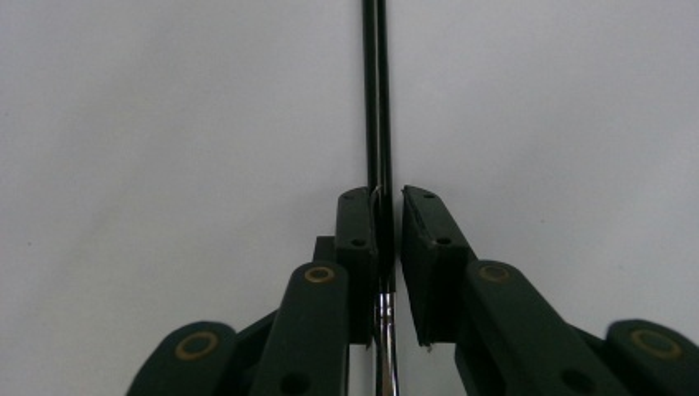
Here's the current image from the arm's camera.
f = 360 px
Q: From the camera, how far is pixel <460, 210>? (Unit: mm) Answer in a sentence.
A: In camera coordinates, pixel <460, 210> has a depth of 110mm.
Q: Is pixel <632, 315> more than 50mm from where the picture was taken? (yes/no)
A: yes
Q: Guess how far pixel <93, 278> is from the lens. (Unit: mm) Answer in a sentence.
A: In this image, the depth of pixel <93, 278> is roughly 109mm.
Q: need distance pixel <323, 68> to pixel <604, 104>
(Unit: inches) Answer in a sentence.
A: distance from pixel <323, 68> to pixel <604, 104> is roughly 3.5in
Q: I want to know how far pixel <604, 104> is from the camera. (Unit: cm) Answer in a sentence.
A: Measured from the camera, pixel <604, 104> is 11.0cm away.
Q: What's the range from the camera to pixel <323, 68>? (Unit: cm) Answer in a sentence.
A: Pixel <323, 68> is at a depth of 11.1cm.
